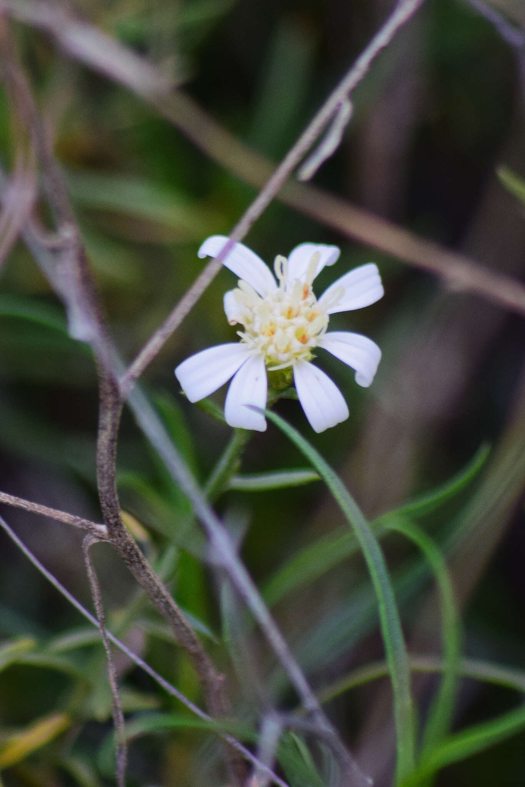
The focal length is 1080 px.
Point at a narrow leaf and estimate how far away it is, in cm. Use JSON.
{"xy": [272, 480], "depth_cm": 9.0}
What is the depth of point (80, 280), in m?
0.078
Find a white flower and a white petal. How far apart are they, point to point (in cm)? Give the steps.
White flower: pixel (283, 334), depth: about 9.0 cm
White petal: pixel (241, 263), depth: about 9.3 cm
Difference across the image: about 0.7 cm
Depth difference = 9.3 - 9.0 = 0.3 cm
Total distance = sqrt(difference across the image^2 + depth difference^2) = sqrt(0.7^2 + 0.3^2) = 0.8 cm
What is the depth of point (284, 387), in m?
0.090
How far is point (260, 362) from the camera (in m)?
0.089
